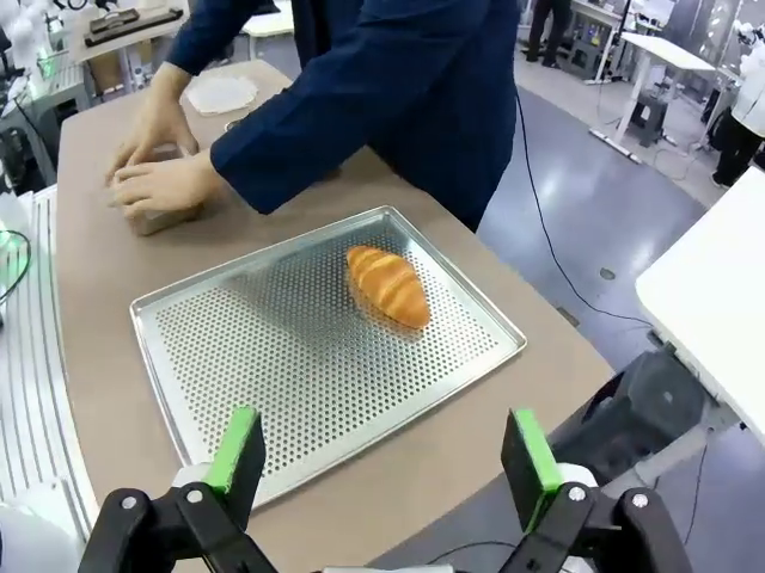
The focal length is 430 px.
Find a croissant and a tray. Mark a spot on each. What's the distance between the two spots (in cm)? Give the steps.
Croissant: pixel (389, 285), depth ≈ 50.6 cm
Tray: pixel (240, 359), depth ≈ 47.2 cm
Difference in the image plane ≈ 18.8 cm
Depth difference = 50.6 − 47.2 = 3.4 cm
Total distance = √(difference in the image plane² + depth difference²) = √(18.8² + 3.4²) = 19.1 cm
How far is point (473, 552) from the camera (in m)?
1.10
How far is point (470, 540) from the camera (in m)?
1.13
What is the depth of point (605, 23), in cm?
372.8
